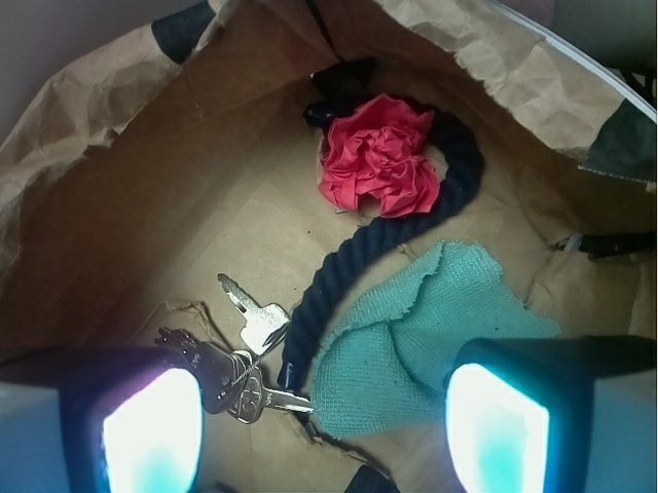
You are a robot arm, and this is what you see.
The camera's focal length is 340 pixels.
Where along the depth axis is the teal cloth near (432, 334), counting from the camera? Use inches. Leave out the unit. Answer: 6.5
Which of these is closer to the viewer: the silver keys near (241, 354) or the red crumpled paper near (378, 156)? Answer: red crumpled paper
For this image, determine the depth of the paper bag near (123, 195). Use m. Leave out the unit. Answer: 0.161
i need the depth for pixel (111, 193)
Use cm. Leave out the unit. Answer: 15.6
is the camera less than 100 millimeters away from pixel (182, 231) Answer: No
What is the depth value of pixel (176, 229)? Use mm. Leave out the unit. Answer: 189
